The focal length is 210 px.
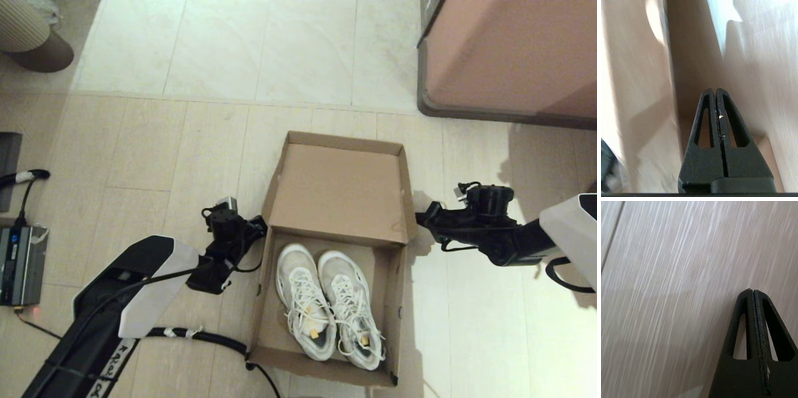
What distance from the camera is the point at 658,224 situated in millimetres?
137

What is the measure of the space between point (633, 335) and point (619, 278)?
3.7 centimetres

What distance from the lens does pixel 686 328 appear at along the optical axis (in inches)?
5.68

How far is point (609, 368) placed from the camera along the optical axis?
142 millimetres

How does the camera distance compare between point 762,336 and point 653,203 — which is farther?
point 653,203

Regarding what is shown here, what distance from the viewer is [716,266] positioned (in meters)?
0.14

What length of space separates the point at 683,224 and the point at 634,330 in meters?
0.07

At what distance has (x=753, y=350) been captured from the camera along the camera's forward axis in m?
0.09

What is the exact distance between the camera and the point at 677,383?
5.71 inches

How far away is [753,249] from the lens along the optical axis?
14.8cm

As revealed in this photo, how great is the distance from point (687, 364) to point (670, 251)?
76 millimetres

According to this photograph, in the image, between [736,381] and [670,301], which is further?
[670,301]

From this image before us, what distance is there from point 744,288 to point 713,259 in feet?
0.10

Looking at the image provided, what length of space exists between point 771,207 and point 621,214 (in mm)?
100

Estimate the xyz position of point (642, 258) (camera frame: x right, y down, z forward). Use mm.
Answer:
(-34, -25, 137)

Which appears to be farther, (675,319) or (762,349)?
(675,319)

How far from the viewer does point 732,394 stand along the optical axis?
6.7 centimetres

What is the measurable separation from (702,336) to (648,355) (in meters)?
0.04

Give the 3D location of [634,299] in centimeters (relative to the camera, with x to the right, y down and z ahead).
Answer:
(-4.0, 0.0, 14.0)

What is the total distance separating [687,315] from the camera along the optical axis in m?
0.14

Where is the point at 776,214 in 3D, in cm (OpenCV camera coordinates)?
(5.7, -6.3, 14.9)
